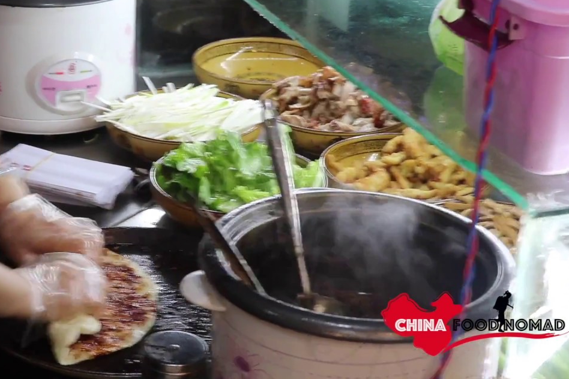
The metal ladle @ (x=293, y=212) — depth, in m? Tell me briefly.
That's 1.32 m.

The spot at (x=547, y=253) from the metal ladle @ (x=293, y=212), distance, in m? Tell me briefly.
Roughly 0.27 m.

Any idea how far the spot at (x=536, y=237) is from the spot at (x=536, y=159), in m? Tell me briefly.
Just about 0.08 m.

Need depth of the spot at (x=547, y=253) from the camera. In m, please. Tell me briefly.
Depth: 1.21 m.

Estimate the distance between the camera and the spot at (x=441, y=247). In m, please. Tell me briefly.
Maybe 1.32 m.

